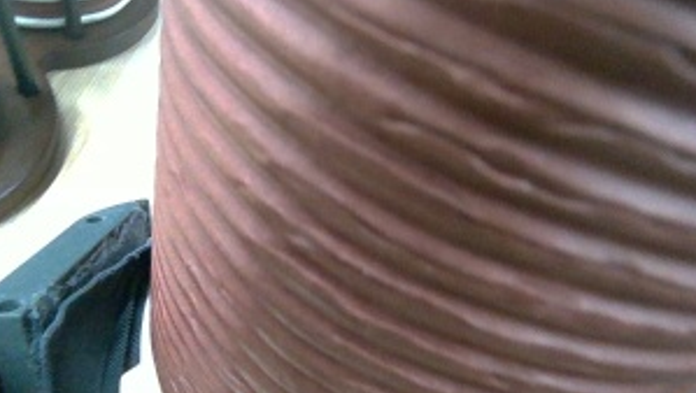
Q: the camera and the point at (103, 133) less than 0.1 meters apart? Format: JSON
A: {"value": false}
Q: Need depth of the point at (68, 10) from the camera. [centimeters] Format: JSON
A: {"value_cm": 21.3}
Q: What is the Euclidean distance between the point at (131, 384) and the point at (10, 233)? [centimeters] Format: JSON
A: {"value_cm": 7.4}
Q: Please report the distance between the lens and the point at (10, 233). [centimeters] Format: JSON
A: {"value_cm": 18.2}
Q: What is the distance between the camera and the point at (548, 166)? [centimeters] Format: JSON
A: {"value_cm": 4.1}
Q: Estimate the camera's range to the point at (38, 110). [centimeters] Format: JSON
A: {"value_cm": 20.1}
